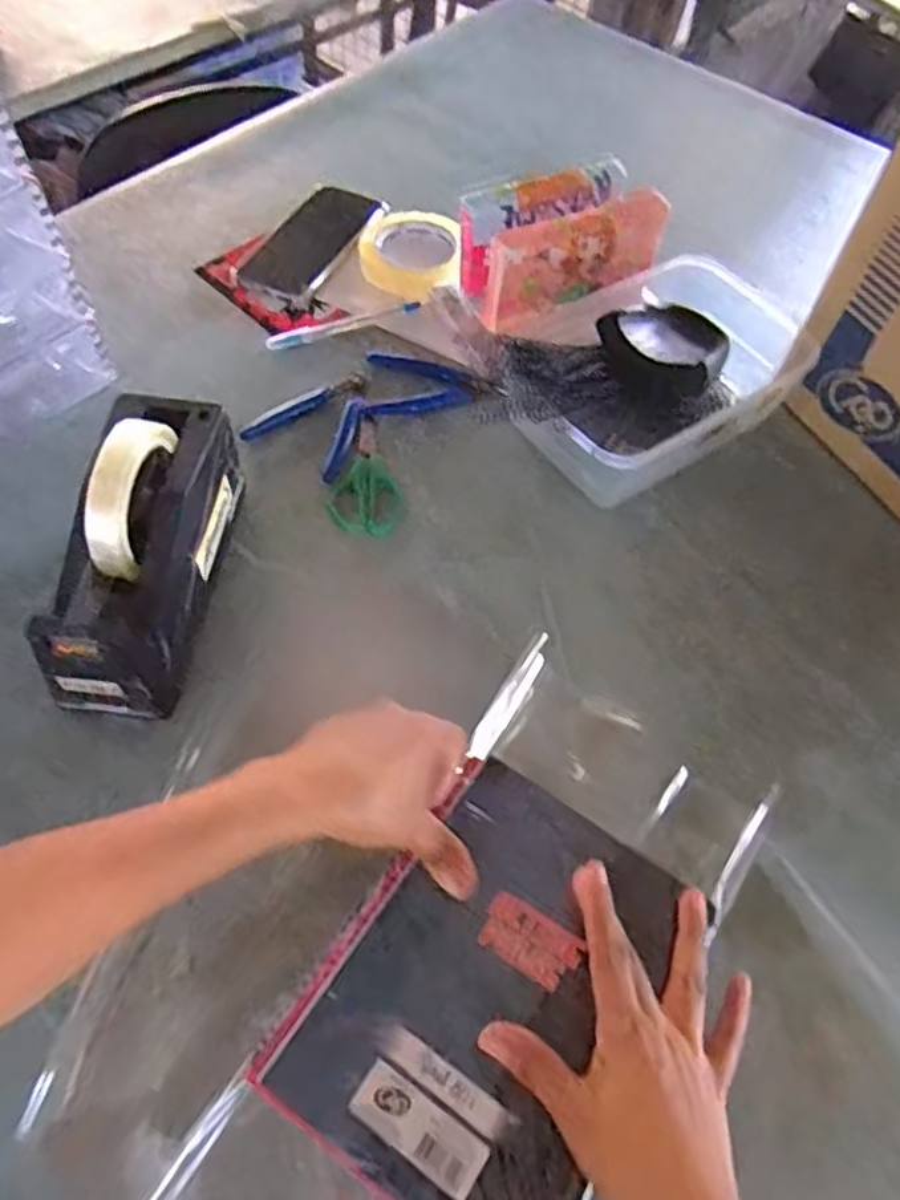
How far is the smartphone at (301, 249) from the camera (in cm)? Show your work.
Opposite edges: (356, 192), (262, 293)
True size across the line of sight ~ 13.1 cm
Size in the image = sqrt((356 - 262)**2 + (293 - 192)**2) = 138 px
Focal length ~ 810 px
Depth = focal length * true size / size in the image = 810 * 13.1 / 138 = 76.9 cm
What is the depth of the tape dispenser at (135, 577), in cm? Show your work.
Opposite edges: (187, 400), (87, 712)
True size across the line of sight ~ 21.0 cm
Size in the image = sqrt((187 - 87)**2 + (712 - 400)**2) = 328 px
Depth = focal length * true size / size in the image = 810 * 21.0 / 328 = 51.9 cm
